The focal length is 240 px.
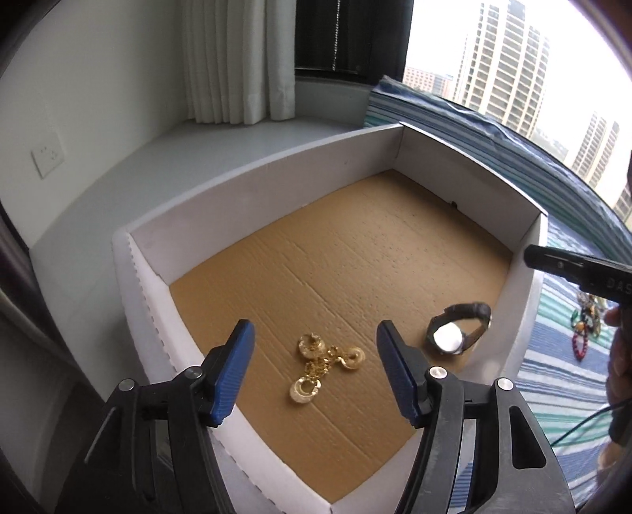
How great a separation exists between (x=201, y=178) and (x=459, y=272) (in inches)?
18.37

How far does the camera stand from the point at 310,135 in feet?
1.774

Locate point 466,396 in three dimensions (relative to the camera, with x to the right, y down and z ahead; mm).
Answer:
(53, 46, 62)

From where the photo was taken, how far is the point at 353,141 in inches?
12.79

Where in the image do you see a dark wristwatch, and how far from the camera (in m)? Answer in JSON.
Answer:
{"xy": [458, 326], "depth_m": 0.236}

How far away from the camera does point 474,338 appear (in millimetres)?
202

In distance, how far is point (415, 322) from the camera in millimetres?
241

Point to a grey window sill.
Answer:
[189,146]

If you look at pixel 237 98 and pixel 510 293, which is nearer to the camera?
pixel 510 293

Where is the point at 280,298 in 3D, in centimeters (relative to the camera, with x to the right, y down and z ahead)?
(-3.5, 3.9, 25.3)

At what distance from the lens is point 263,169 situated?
0.258 m

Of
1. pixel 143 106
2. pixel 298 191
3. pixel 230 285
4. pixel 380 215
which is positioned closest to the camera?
pixel 230 285

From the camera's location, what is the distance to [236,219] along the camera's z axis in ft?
0.904

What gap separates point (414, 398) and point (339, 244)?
0.814ft

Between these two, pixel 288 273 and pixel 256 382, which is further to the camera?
pixel 288 273

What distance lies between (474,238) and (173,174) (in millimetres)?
584

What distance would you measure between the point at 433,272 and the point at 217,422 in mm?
293

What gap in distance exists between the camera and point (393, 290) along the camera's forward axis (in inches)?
10.47

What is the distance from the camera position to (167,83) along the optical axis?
1.639 feet

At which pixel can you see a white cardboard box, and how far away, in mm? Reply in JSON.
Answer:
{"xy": [252, 189], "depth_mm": 265}
